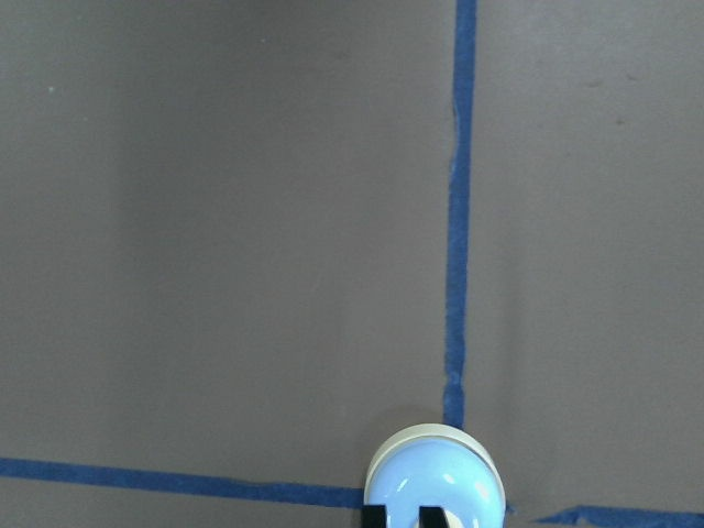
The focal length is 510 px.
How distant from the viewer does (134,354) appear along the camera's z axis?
0.262m

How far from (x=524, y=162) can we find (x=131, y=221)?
200 millimetres

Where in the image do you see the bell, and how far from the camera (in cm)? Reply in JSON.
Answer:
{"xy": [432, 486], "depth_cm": 21.0}

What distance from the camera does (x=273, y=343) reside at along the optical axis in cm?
25.6

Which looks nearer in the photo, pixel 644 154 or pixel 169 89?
pixel 644 154

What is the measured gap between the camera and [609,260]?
0.242 m

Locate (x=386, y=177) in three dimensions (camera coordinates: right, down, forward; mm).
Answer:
(16, -42, 252)

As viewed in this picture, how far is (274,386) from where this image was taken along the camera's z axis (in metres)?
0.256

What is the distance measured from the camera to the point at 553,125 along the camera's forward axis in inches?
9.65

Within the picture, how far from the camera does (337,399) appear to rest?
25.2 centimetres

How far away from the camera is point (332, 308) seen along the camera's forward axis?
25.4cm

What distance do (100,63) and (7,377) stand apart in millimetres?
173

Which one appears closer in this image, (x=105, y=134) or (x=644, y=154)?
(x=644, y=154)

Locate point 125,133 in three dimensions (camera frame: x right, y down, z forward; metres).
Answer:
(-0.118, -0.067, 0.265)

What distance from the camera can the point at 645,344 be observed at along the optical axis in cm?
24.0

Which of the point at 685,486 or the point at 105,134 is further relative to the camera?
the point at 105,134

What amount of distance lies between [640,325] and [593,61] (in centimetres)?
12.8

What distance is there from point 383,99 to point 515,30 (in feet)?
0.235
